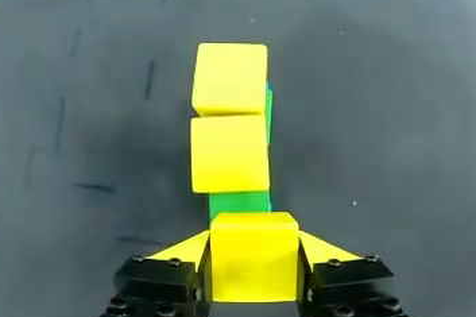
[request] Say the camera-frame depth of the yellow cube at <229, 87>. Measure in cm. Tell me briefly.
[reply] 11.8 centimeters or so.
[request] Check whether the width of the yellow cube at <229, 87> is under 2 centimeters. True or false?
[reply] False.
